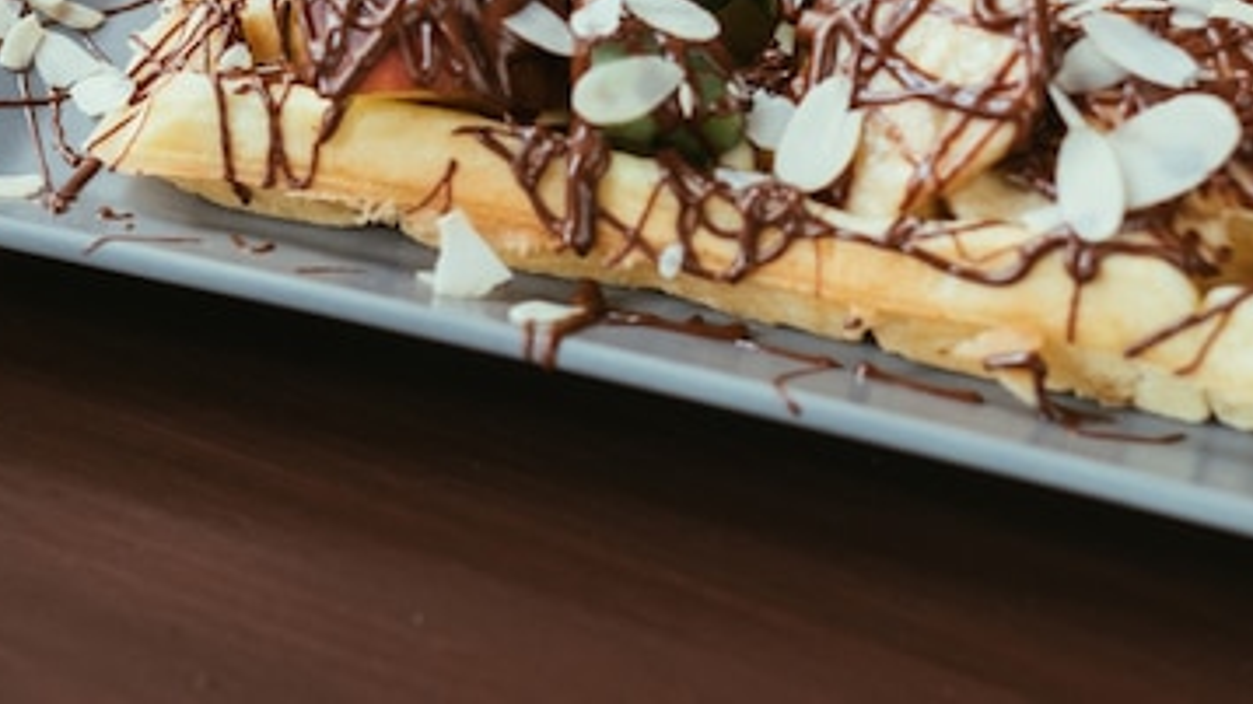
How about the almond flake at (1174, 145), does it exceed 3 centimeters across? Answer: no
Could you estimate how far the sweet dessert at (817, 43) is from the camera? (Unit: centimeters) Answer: 68.5
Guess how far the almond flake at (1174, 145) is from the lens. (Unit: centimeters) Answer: 66.7
